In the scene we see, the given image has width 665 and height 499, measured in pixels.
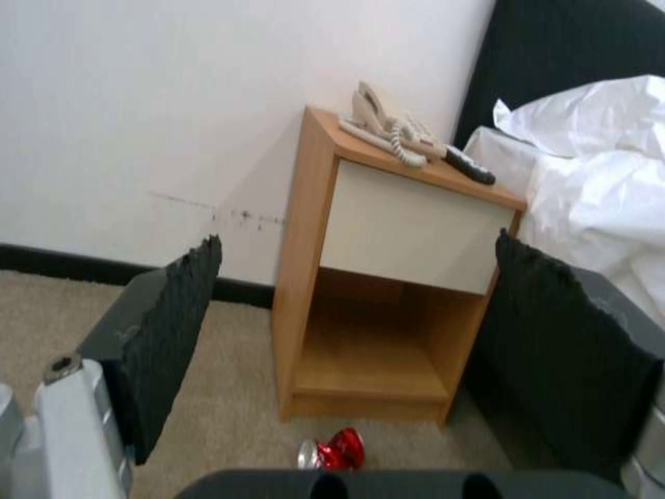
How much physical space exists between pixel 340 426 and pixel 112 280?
617mm

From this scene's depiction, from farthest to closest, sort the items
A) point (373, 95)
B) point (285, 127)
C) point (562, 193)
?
point (285, 127) > point (373, 95) > point (562, 193)

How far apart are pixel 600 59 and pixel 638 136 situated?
1.288 ft

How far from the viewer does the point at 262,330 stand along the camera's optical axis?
0.881m

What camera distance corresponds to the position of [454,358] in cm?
76.9

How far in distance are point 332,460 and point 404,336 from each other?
36.0 cm

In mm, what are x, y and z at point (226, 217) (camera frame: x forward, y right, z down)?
(852, -271, -56)

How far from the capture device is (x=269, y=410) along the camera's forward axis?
0.701 m

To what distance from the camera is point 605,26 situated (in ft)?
2.735

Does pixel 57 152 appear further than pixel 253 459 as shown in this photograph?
Yes

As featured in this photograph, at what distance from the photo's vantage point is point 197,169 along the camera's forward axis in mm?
799

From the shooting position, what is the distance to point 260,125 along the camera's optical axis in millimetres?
798

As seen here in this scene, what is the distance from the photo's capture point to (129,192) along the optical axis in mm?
783

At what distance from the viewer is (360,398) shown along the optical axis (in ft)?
2.388

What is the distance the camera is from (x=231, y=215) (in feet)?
2.797

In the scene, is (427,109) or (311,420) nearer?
(311,420)

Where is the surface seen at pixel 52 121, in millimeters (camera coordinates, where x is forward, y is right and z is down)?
(703, -594, -198)

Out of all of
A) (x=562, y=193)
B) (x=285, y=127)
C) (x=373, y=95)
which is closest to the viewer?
(x=562, y=193)

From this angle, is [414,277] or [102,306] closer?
[414,277]

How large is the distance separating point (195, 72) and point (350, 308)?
0.573m

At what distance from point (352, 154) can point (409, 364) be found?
0.465 meters

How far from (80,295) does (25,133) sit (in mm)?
280

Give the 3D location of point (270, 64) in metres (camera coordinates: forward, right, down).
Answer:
(0.759, -0.143, -0.311)
